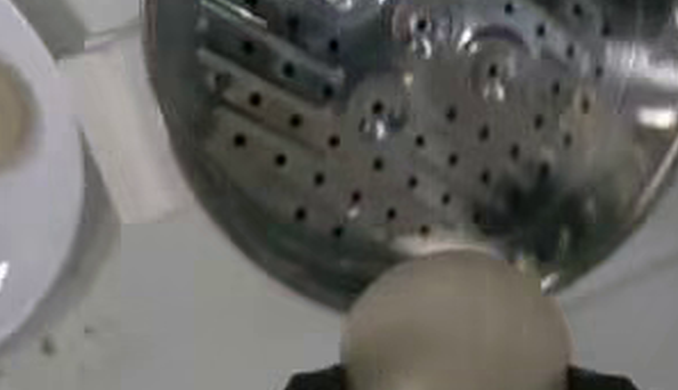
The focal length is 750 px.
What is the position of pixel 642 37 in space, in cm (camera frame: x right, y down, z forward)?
(16.3, -8.5, 38.7)

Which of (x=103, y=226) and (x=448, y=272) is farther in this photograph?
(x=103, y=226)

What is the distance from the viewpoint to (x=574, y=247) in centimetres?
40.3

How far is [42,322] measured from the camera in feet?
1.777

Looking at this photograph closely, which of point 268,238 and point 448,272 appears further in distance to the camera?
point 268,238

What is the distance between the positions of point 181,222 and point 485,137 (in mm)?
235

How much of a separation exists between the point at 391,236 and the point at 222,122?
111 millimetres

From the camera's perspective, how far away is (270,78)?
0.381m

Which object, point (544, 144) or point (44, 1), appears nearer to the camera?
point (544, 144)

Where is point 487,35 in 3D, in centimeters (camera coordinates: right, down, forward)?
(8.0, -8.5, 39.2)

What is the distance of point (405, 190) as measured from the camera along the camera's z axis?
0.413 meters

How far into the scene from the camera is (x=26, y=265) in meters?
0.525

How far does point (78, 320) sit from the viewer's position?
546 mm

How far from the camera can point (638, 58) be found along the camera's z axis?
388 mm

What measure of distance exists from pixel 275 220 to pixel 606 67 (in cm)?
19.8

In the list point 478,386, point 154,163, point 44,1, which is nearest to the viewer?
point 478,386

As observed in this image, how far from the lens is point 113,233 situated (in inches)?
20.94

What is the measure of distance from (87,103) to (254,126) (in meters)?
0.079

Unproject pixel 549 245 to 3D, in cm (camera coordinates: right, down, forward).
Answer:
(11.9, 2.8, 41.1)

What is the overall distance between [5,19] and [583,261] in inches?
14.38

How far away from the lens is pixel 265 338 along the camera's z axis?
0.581 m

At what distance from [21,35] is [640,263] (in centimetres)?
50.5

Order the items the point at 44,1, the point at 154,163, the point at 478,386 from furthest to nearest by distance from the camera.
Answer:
the point at 44,1 → the point at 154,163 → the point at 478,386
